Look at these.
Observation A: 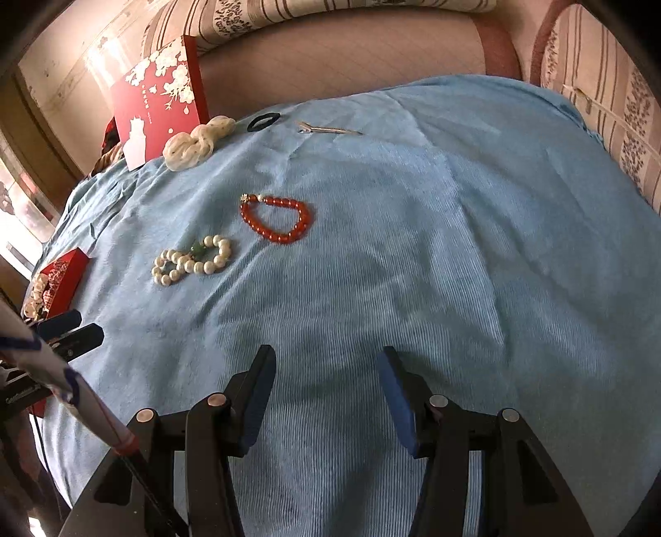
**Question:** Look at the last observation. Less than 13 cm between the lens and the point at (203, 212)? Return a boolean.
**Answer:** False

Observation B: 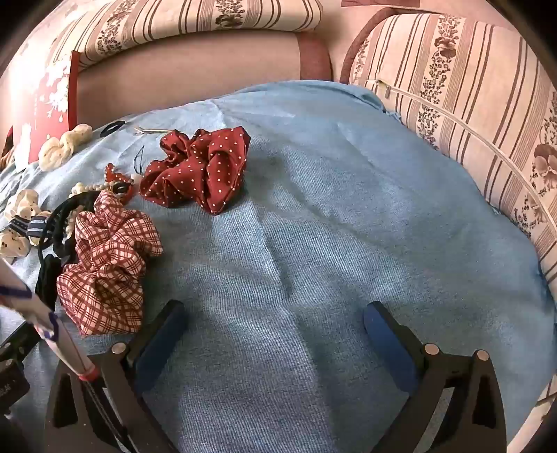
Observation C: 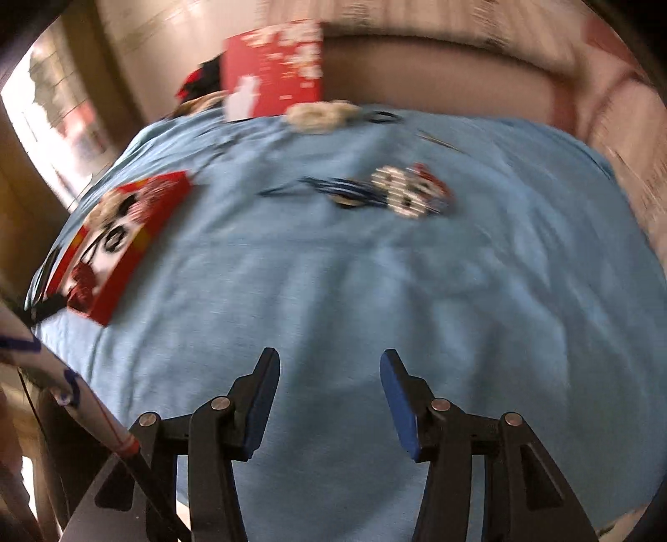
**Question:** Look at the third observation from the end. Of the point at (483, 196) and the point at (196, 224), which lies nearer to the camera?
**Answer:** The point at (483, 196)

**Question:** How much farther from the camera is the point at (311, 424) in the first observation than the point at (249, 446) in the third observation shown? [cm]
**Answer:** 4.4 cm

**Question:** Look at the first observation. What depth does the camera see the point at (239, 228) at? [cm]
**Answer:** Approx. 19.9 cm

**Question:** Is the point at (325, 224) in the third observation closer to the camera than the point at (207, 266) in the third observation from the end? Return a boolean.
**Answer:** False

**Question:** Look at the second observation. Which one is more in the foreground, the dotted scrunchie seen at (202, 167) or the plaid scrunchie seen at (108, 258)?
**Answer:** The plaid scrunchie

